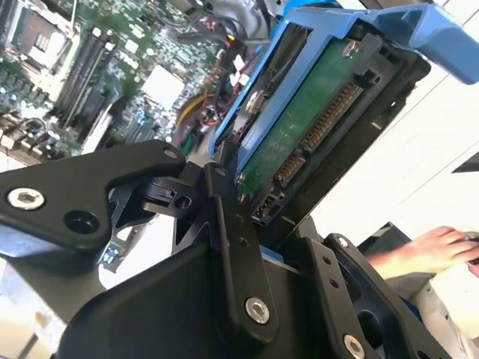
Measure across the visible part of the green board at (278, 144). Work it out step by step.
Actual span ≈ 6.1 cm
Opposite edges: (245, 194), (341, 55)
Apparent span = √((341 - 245)² + (194 - 55)²) = 169 px
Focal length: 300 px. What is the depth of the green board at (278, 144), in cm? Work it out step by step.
Distance from the camera = focal length · actual span / apparent span = 300 · 6.1 / 169 = 10.8 cm
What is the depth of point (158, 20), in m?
0.380
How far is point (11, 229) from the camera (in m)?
0.059
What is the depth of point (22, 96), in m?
0.430
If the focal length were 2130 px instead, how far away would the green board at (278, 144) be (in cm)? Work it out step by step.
Distance from the camera = focal length · actual span / apparent span = 2130 · 6.1 / 169 = 76.9 cm
